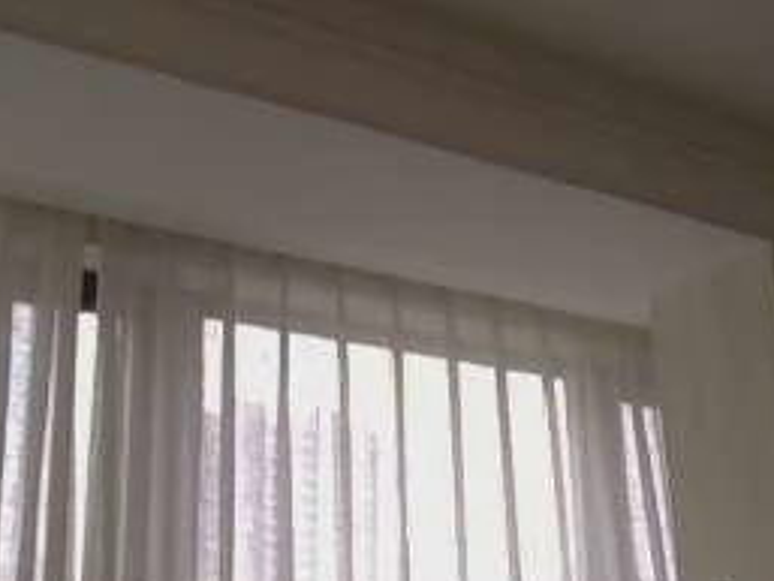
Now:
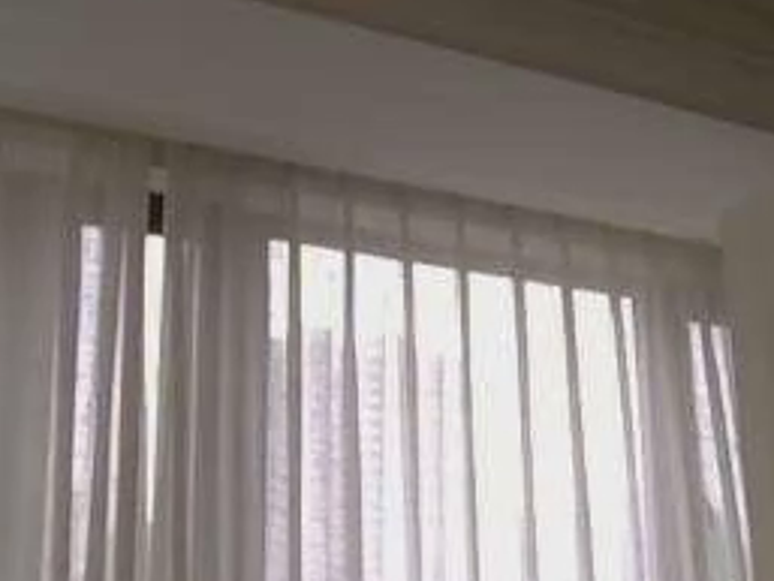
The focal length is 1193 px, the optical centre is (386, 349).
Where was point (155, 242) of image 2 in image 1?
[87, 319]
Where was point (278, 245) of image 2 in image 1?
[213, 324]
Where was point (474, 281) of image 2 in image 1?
[409, 361]
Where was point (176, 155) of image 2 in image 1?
[111, 233]
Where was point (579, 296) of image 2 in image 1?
[513, 377]
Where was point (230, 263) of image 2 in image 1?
[163, 341]
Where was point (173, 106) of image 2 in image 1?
[109, 182]
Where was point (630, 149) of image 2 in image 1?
[564, 232]
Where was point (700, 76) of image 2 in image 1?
[631, 164]
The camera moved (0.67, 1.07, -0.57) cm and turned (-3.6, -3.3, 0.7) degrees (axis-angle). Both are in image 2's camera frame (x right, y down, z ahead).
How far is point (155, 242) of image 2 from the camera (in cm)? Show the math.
Same point in image 1: (87, 319)
Lens distortion: small
Without the rotation = (87, 319) rotated by (3.6, 3.3, -0.7) degrees = (157, 248)
Shift in y = 248 − 242 = 6 px, too small to triangulate
Estimated depth ≈ 285.6 cm
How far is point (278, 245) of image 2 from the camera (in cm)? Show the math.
Same point in image 1: (213, 324)
Lens distortion: small
Without the rotation = (213, 324) rotated by (3.6, 3.3, -0.7) degrees = (281, 251)
Shift in y = 251 − 245 = 6 px, too small to triangulate
Estimated depth ≈ 298.7 cm
